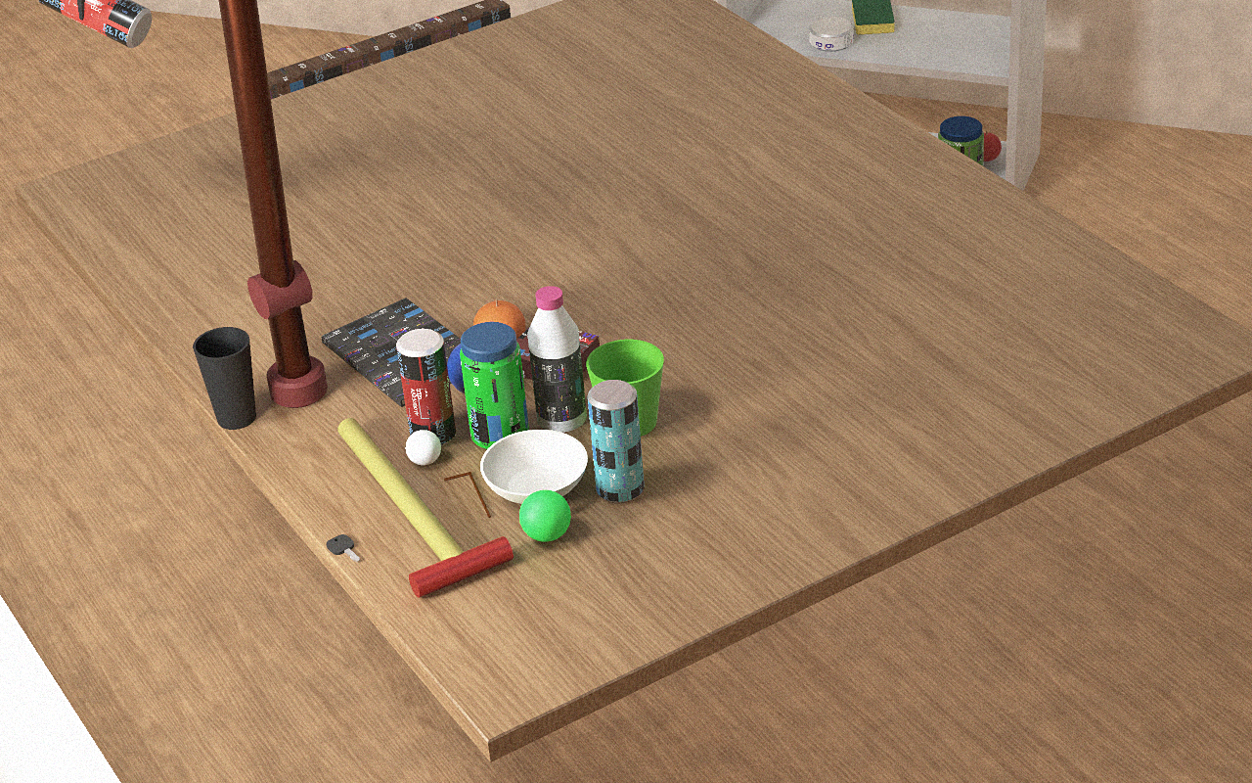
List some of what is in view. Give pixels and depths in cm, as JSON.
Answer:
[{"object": "bottle", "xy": [556, 364], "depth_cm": 255.8}, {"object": "ball", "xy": [423, 447], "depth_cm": 255.4}]

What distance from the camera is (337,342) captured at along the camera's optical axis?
2776mm

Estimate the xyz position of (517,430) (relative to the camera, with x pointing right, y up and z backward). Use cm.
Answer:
(-12.2, -4.4, -258.0)

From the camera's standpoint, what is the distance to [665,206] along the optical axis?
118.11 inches

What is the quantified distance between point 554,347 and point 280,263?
1.071ft

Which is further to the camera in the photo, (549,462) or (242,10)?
(549,462)

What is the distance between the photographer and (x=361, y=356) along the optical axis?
108.14 inches

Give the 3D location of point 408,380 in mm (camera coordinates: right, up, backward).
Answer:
(-243, 13, -2551)

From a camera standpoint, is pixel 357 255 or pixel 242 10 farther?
pixel 357 255

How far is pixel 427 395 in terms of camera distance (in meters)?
2.56

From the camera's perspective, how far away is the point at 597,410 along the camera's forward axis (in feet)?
7.97

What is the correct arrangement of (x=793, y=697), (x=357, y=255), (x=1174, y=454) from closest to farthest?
1. (x=357, y=255)
2. (x=793, y=697)
3. (x=1174, y=454)

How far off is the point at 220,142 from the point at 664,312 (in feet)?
2.60

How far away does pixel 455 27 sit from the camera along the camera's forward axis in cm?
453.4

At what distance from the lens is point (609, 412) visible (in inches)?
95.43

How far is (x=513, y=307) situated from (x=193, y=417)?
4.862ft

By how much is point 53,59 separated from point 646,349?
3.05m

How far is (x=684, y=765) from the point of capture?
3284 millimetres
